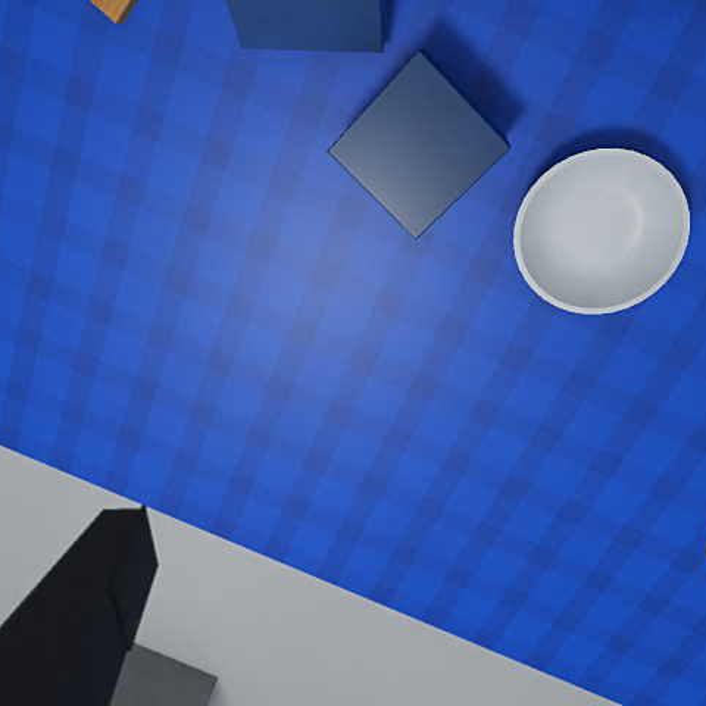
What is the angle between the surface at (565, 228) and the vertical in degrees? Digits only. 90
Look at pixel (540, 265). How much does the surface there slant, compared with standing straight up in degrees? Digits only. 39
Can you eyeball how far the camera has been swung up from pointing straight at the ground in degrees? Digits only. 25
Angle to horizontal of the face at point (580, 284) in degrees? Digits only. 46
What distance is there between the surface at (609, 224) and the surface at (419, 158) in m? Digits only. 0.106
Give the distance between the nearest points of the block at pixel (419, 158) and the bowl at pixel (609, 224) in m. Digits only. 0.022
